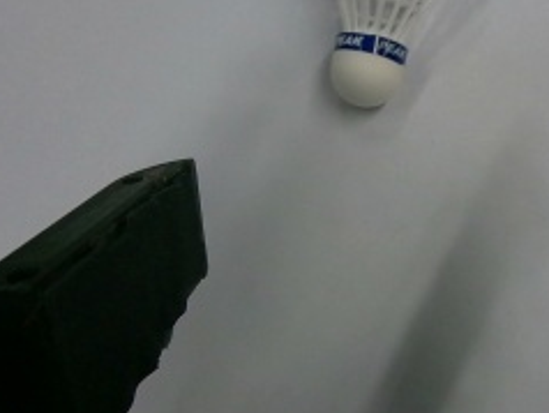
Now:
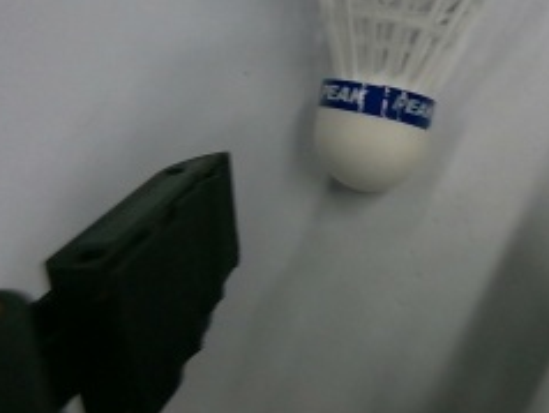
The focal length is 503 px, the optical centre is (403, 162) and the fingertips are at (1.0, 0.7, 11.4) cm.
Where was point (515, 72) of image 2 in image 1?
[466, 39]
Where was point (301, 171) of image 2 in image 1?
[321, 104]
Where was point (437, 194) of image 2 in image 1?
[411, 115]
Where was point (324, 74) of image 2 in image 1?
[337, 32]
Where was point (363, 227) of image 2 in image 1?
[360, 139]
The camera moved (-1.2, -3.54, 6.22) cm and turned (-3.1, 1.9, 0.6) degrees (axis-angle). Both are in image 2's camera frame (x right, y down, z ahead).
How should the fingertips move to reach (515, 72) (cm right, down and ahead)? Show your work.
In image 1: (466, 39)
Lens distortion: small
With the camera's turn undone = (466, 39) rotated by (3.1, -1.9, -0.6) degrees = (448, 10)
Disparity in x = 448 - 515 = -67 px
Pixels from centre = 448 - 403 = 45 px
Depth = (focal length · move right - pixels from centre · move ahead) / disparity = (503 · (-1.2) - 45 · 6.22) / (-67) = (-603.6 - 279.9) / (-67) = -883.5 / (-67) = 13.2 cm
Right of the camera = (x - centre x) · depth / focal length = (515 - 403) · 13.2 / 503 = 2.9 cm
Down from the camera = (y - centre y) · depth / focal length = (72 - 162) · 13.2 / 503 = -2.4 cm
From the fingertips = (right, down, depth) - fingertips = (2.9, -2.4, 13.2) - (1.0, 0.7, 11.4) = (1.9, -3.1, 1.8) cm
Between the fingers? no
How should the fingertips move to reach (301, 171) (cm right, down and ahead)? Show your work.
In image 1: (321, 104)
Lens distortion: small
With the camera's turn undone = (321, 104) rotated by (3.1, -1.9, -0.6) degrees = (302, 77)
Disparity in y = 77 - 171 = -94 px
Pixels from centre = 77 - 162 = -85 px
Depth = (focal length · move down - pixels from centre · move ahead) / disparity = (503 · (-3.54) - (-85) · 6.22) / (-94) = (-1780.62 - (-528.7)) / (-94) = -1251.92 / (-94) = 13.3 cm
Right of the camera = (x - centre x) · depth / focal length = (301 - 403) · 13.3 / 503 = -2.7 cm
Down from the camera = (y - centre y) · depth / focal length = (171 - 162) · 13.3 / 503 = 0.2 cm
From the fingertips = (right, down, depth) - fingertips = (-2.7, 0.2, 13.3) - (1.0, 0.7, 11.4) = (-3.7, -0.5, 1.9) cm
Between the fingers? no
